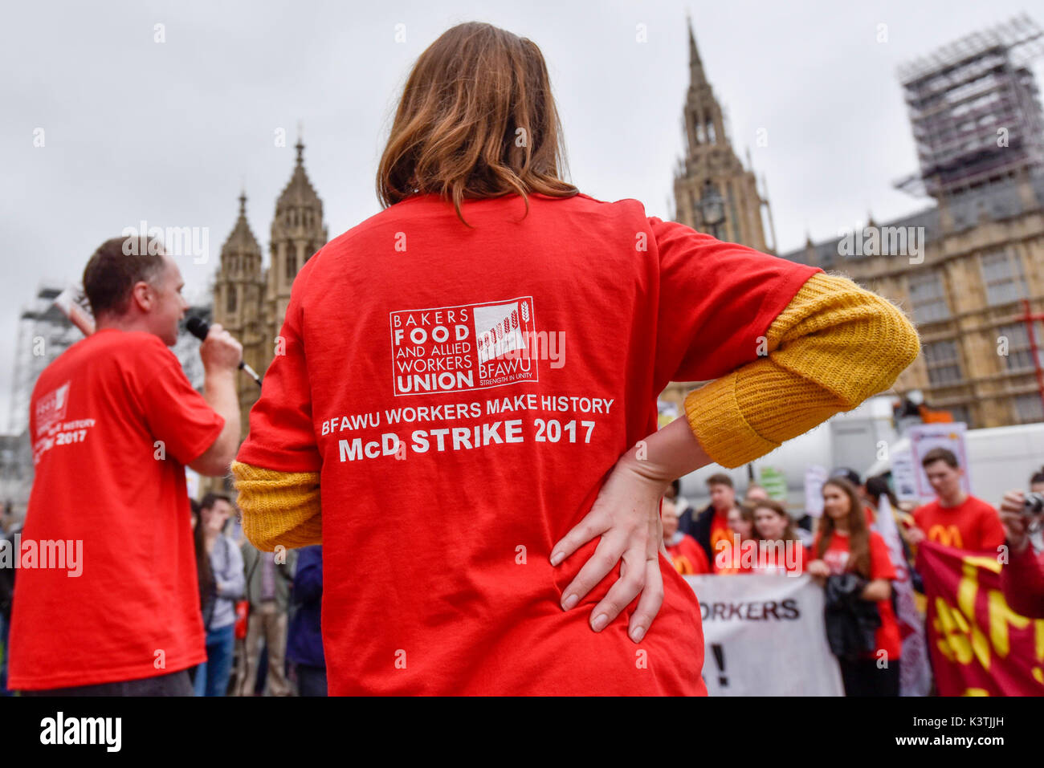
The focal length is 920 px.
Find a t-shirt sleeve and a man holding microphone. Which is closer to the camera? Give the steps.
T-shirt sleeve: pixel (286, 400), depth ~ 111.6 cm
Man holding microphone: pixel (121, 489), depth ~ 163.8 cm
Comparison: 111.6 < 163.8
Closer: t-shirt sleeve
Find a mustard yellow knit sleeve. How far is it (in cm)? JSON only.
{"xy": [804, 371], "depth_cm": 98.2}
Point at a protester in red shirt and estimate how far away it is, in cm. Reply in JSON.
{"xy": [519, 404], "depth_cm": 100.4}
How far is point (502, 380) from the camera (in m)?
1.02
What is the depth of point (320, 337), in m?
1.09
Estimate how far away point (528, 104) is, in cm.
113.9
